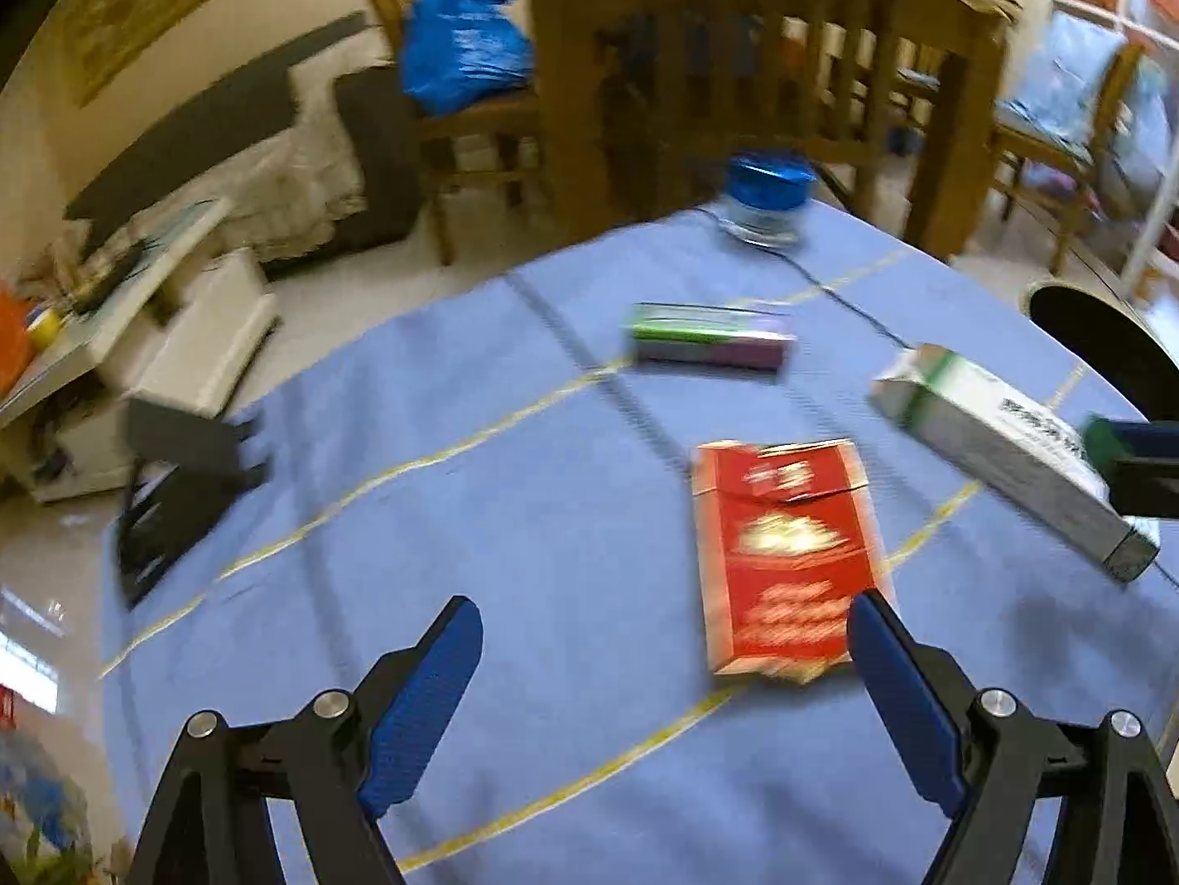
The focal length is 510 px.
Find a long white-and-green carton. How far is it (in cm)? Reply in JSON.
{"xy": [1007, 457], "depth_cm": 19.3}
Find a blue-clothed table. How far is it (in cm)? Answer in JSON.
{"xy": [460, 506], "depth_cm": 21.1}
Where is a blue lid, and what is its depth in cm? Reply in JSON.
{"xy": [767, 204], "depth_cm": 31.1}
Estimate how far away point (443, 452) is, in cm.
23.0
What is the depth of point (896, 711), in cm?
8.1
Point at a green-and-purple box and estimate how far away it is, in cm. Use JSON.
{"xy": [709, 336], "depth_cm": 24.5}
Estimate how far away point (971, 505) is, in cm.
19.9
